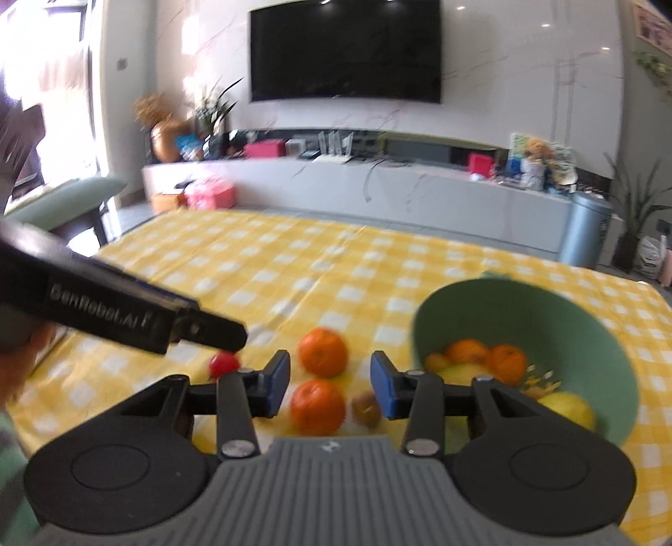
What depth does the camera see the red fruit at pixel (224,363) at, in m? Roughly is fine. 0.26 metres
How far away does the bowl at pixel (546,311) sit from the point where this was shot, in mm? 251 millimetres
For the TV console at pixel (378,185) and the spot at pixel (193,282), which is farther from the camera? the TV console at pixel (378,185)
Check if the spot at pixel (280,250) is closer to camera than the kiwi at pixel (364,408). no
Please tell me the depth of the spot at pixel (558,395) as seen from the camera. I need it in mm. 179 millimetres
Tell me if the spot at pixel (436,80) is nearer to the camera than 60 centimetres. no
